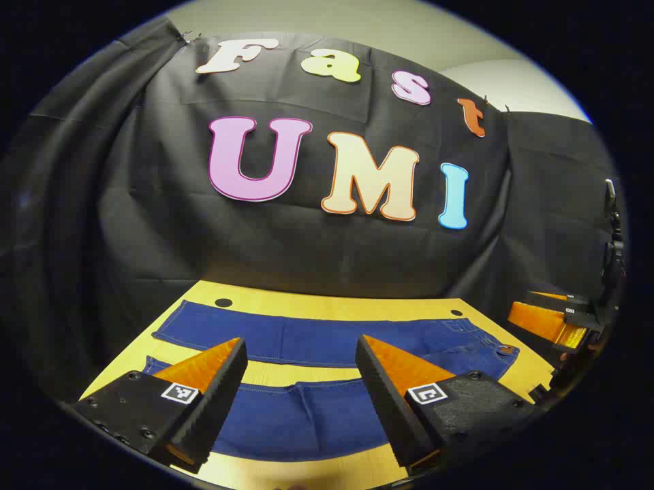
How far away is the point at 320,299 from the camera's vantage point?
73.5 centimetres

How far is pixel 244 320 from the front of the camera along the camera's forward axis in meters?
0.496

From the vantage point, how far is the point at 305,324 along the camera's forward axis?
0.530 metres

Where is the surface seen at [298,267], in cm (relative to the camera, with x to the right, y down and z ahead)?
(-9.3, 8.3, 71.2)

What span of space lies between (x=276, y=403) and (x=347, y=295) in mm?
545

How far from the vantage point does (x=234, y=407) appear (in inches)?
8.88

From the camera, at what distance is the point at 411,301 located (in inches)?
31.57

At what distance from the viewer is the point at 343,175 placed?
0.652 meters

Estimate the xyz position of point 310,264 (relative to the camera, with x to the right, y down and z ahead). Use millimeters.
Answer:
(-55, 73, 716)

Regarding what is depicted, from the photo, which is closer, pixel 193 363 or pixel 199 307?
pixel 193 363

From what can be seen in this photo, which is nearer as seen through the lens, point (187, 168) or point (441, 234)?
point (187, 168)

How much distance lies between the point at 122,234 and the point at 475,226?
1350 millimetres

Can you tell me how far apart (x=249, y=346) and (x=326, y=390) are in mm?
203

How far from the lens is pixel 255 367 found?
345 millimetres

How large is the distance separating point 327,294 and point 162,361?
582mm

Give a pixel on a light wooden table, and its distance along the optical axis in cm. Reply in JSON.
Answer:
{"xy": [347, 307], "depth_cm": 69.8}

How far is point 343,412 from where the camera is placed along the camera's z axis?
0.834 ft

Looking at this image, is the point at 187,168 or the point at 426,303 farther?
the point at 426,303
